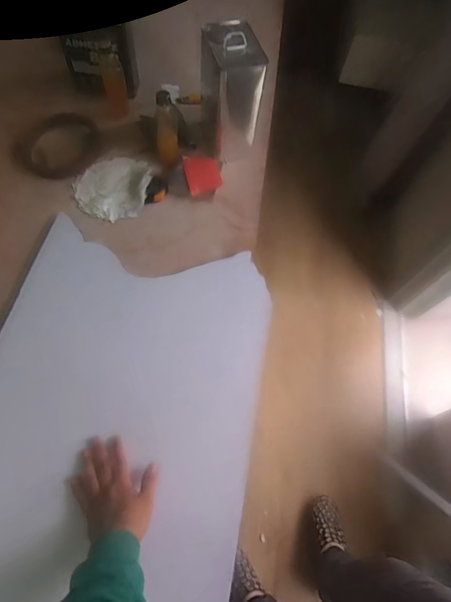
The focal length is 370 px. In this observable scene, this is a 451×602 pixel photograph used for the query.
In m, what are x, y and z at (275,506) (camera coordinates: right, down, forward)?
(0.154, 0.636, 1.159)

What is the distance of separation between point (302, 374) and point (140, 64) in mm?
1117

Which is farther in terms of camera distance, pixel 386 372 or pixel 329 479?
pixel 386 372

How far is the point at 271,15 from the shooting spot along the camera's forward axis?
1131 millimetres

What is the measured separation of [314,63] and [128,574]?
2.23 m

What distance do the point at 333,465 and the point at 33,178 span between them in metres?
1.19

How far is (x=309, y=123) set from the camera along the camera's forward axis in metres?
2.02

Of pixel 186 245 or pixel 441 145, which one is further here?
pixel 441 145

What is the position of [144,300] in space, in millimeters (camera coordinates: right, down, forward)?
(-169, -1, 772)

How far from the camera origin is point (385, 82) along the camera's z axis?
1.67 m

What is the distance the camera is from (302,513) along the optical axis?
1.16 metres

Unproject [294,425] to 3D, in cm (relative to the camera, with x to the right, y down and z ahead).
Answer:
(23.5, 42.4, 126.6)

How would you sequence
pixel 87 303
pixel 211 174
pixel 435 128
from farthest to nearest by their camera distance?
1. pixel 435 128
2. pixel 211 174
3. pixel 87 303

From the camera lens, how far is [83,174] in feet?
2.90

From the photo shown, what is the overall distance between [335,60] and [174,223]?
155.1 cm

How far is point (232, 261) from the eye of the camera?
31.46 inches

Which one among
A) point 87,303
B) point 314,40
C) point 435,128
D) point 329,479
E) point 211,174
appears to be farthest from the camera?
point 314,40

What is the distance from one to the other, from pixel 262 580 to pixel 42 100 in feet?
4.62

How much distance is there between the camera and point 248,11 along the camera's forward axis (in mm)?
1085

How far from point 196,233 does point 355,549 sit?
1.02m

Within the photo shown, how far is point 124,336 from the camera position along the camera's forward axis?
0.75 meters

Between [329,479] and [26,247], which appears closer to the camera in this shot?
[26,247]

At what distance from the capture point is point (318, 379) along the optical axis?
4.321 feet
